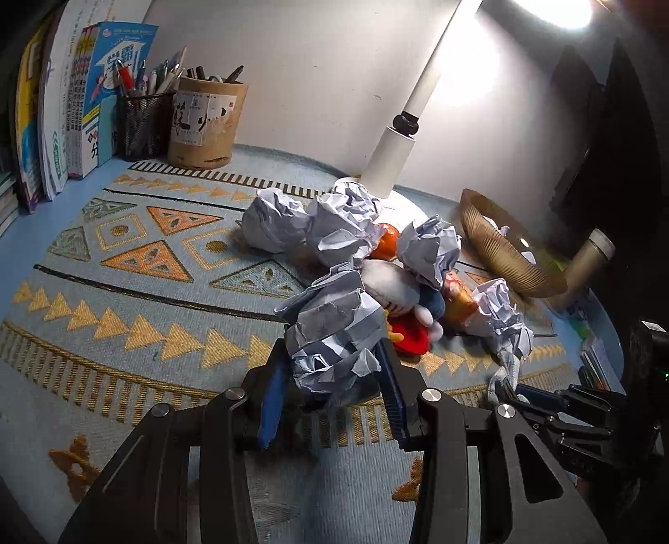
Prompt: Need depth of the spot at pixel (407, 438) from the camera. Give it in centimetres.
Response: around 6.4 centimetres

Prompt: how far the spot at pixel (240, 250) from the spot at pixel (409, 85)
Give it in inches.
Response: around 14.0 inches

